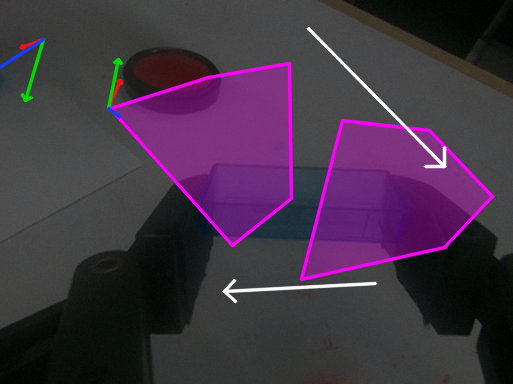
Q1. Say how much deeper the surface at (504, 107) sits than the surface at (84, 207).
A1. 154mm.

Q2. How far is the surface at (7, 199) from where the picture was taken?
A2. 177mm.

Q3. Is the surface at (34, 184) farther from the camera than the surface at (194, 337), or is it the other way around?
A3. The surface at (34, 184).

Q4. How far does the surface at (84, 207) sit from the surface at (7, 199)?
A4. 36mm.

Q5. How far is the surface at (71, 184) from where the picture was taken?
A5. 189mm.

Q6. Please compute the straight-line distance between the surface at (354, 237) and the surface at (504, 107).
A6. 357mm.

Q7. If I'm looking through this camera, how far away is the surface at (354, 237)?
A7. 76mm.

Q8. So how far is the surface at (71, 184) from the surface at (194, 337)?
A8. 106mm.

